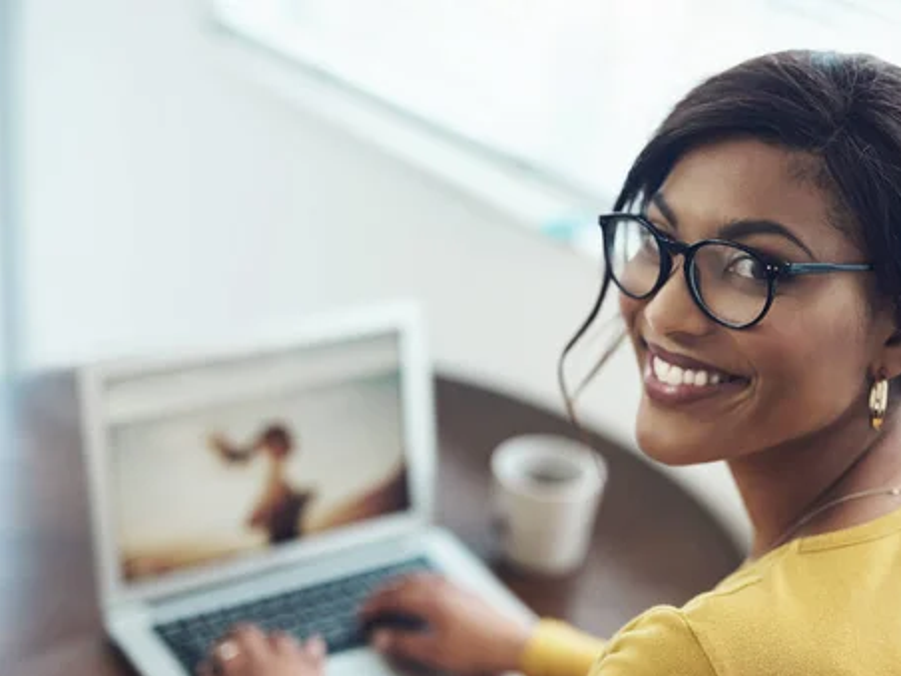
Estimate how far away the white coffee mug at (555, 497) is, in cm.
127.7
